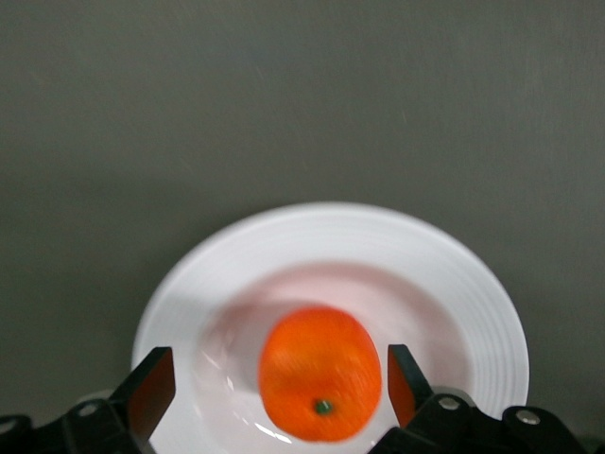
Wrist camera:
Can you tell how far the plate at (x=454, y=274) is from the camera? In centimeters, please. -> 19.0 centimeters
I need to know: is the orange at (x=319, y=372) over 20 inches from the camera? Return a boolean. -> False
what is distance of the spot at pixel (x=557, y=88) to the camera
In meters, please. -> 0.194 meters
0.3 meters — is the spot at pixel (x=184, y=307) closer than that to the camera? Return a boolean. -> True
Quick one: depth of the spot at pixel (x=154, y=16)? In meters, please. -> 0.188 meters
